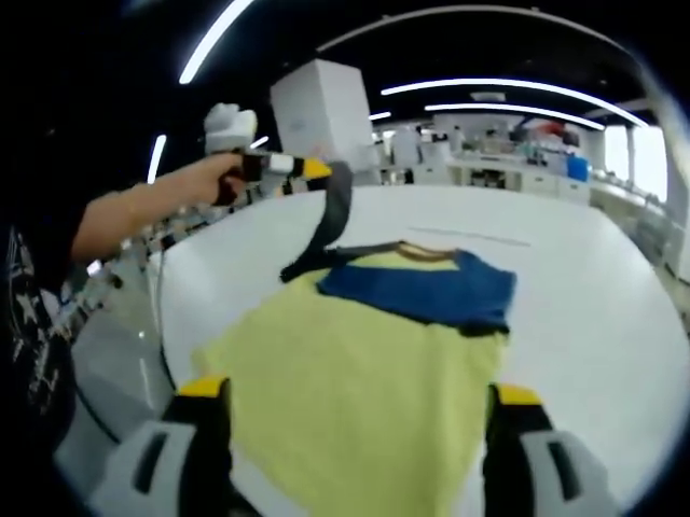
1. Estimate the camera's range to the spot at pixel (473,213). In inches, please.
about 22.7 inches
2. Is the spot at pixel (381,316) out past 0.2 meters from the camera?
yes
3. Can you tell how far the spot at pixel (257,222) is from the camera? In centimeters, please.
about 101.2 centimeters
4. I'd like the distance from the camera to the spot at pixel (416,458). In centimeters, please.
about 13.3 centimeters
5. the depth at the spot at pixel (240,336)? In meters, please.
about 0.302 meters
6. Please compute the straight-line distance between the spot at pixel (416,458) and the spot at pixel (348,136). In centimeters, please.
about 313.8 centimeters
